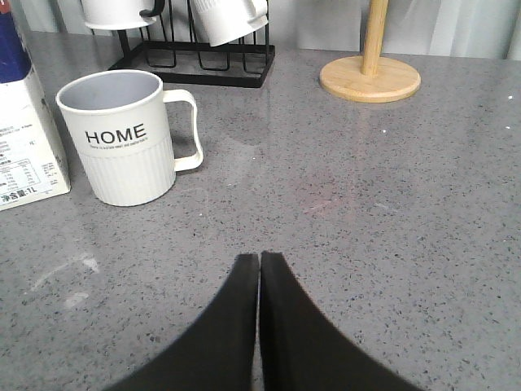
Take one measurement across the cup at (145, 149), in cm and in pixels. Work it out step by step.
Physical span: about 11.9 cm
Endpoints: (113, 70), (163, 193)
Apparent span = sqrt((163 - 113)^2 + (193 - 70)^2) = 133 px
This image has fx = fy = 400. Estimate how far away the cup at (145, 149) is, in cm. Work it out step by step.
Distance from the camera = focal length * physical span / apparent span = 400 * 11.9 / 133 = 35.8 cm
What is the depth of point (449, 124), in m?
0.46
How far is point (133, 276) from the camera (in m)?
0.30
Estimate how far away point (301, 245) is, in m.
0.32
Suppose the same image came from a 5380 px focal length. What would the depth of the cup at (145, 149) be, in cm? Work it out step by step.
Distance from the camera = focal length * physical span / apparent span = 5380 * 11.9 / 133 = 481.4 cm
